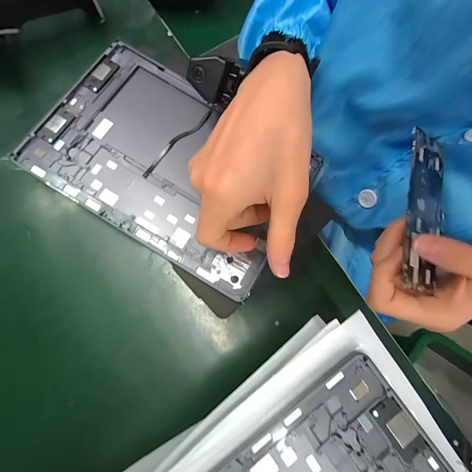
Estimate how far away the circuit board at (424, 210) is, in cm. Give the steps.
Edges: (431, 137), (417, 292)
Actual size: about 12.0 cm
Apparent size = sqrt((431 - 417)^2 + (292 - 137)^2) = 156 px
Focal length: about 270 px
Depth = focal length * actual size / apparent size = 270 * 12.0 / 156 = 20.8 cm
